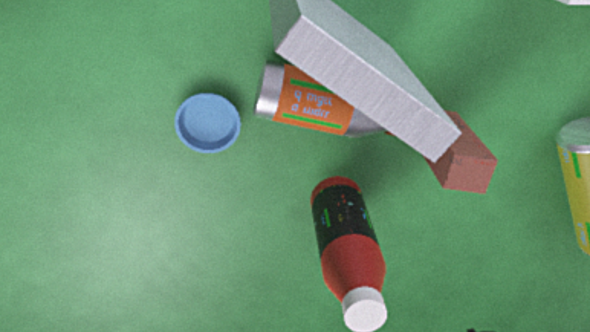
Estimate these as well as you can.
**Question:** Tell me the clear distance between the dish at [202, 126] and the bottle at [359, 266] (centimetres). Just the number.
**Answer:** 9.2

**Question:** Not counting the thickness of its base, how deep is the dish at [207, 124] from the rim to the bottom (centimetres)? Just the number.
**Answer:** 0.9

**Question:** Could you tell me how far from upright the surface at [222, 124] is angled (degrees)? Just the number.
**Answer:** 89

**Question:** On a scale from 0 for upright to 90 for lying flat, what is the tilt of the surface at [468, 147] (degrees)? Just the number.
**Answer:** 0

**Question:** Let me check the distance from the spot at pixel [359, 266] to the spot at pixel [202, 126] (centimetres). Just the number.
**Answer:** 18.2

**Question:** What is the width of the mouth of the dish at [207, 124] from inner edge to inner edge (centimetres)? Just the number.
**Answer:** 5.0

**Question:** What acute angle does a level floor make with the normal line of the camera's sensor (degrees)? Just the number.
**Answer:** 61

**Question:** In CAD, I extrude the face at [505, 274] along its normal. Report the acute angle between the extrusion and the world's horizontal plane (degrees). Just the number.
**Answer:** 90

